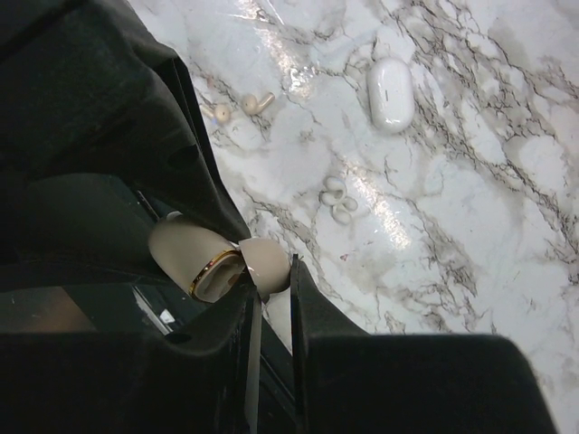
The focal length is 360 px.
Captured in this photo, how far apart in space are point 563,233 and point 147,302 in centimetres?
45.2

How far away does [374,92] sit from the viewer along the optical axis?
0.325 metres

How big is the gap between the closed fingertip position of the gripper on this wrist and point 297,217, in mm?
218

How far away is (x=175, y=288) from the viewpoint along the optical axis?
1.249 feet

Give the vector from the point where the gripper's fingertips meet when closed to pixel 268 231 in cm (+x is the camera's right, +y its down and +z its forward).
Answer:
(-1.8, -0.7, 21.9)

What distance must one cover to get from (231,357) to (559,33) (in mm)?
426

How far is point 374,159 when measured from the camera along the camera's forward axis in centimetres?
35.6

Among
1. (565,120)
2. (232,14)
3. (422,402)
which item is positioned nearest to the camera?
(422,402)

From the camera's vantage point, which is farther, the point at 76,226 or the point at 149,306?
the point at 149,306

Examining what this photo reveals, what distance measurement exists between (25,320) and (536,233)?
557 mm

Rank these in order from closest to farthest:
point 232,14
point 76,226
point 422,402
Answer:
1. point 422,402
2. point 76,226
3. point 232,14

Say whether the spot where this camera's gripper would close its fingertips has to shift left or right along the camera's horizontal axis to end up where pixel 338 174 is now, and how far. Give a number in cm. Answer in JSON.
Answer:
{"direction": "right", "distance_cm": 5.3}

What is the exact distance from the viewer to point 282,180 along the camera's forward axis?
14.10 inches

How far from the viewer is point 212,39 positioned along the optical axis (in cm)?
33.0

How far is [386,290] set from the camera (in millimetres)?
385

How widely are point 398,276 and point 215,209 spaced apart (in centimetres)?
30.3

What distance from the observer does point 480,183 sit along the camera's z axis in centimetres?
36.3

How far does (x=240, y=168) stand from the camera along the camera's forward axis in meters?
0.355

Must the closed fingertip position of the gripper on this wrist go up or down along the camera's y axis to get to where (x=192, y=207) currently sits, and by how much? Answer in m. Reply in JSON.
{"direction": "up", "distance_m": 0.023}

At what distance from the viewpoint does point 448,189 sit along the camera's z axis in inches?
14.33

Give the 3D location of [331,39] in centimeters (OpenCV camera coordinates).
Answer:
(3.7, -16.9, 33.3)

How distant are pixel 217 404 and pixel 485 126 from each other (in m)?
0.375

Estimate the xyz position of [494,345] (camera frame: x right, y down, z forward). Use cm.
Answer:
(1.9, 1.2, 3.3)

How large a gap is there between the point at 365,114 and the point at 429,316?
23.0 centimetres

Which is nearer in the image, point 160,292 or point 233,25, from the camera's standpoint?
point 233,25

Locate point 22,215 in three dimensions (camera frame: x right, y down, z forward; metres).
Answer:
(-0.067, -0.001, 0.087)
